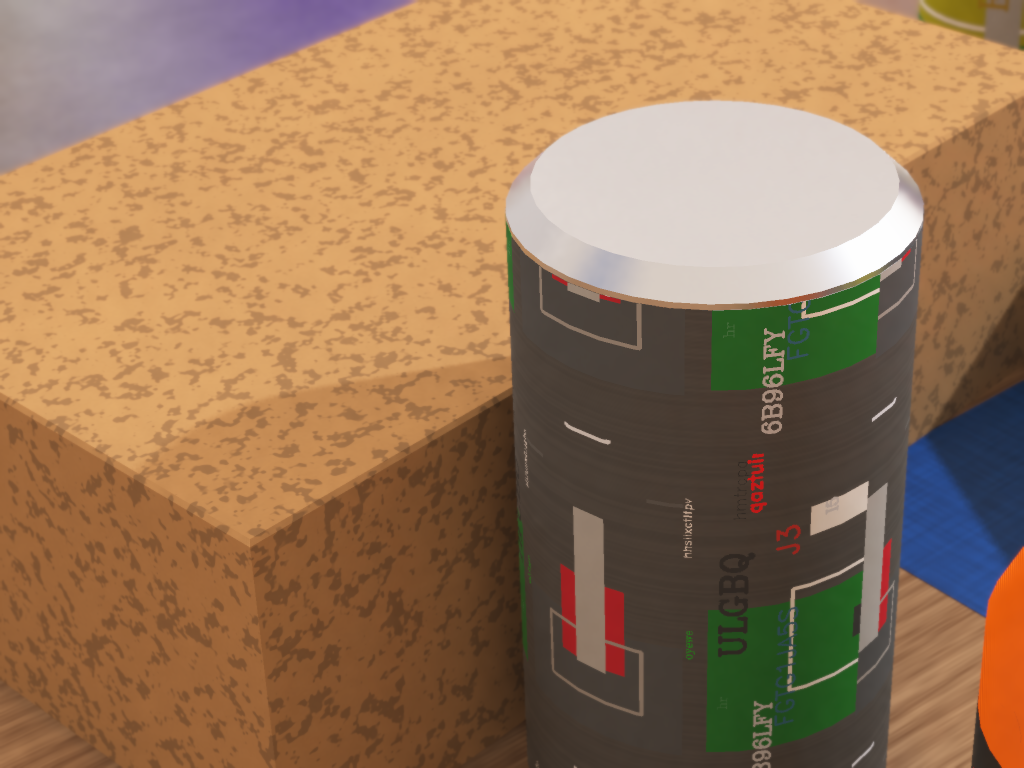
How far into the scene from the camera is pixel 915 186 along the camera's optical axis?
0.36 meters

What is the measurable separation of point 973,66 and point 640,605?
0.19 m

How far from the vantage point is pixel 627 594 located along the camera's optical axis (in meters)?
0.37

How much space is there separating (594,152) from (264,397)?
7.5cm

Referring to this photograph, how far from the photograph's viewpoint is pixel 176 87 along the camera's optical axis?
2317 millimetres

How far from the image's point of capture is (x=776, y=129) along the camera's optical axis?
373mm

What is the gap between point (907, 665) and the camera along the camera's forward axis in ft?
1.47

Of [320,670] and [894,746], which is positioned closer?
[320,670]

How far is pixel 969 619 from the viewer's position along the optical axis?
1.503 ft

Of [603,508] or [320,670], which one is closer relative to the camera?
[603,508]

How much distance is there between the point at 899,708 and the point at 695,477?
0.11 meters

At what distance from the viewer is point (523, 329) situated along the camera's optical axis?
0.36 m

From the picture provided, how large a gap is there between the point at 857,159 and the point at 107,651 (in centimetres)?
16.1

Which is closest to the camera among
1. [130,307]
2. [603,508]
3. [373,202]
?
[603,508]

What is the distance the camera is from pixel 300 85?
1.669 feet

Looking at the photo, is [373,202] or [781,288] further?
[373,202]

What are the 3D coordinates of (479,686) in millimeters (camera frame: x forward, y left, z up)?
(420, 6, -56)

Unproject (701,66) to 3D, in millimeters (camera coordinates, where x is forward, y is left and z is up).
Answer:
(510, -42, 71)

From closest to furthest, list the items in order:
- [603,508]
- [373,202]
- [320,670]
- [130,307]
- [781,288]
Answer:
[781,288], [603,508], [320,670], [130,307], [373,202]

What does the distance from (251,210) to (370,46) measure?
0.08 metres

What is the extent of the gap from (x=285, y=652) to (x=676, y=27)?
0.698 ft

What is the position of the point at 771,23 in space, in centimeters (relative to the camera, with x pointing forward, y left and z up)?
(52.9, -6.0, 8.4)

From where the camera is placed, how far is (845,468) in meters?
0.36
